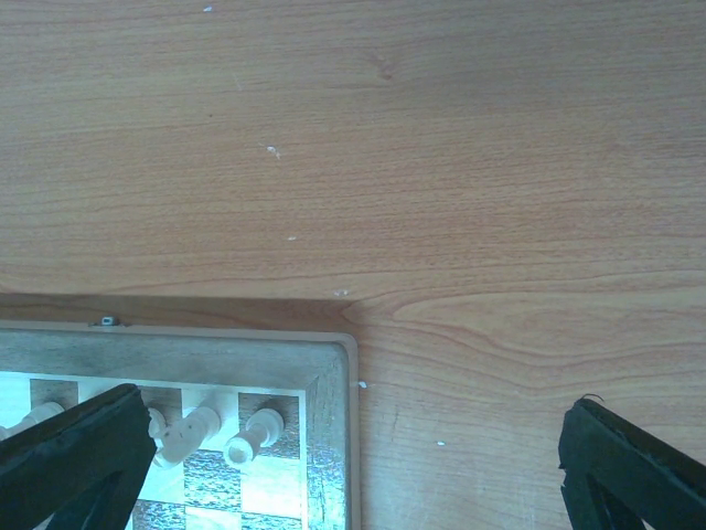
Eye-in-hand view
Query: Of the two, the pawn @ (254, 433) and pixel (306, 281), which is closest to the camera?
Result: pawn @ (254, 433)
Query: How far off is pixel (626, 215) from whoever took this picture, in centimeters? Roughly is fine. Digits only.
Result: 19
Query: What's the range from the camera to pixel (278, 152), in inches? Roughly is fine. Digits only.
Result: 9
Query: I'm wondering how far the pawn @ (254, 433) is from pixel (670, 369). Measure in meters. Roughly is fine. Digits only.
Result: 0.19
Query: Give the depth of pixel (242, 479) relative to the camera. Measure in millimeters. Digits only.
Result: 209
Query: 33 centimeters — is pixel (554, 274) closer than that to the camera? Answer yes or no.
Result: yes
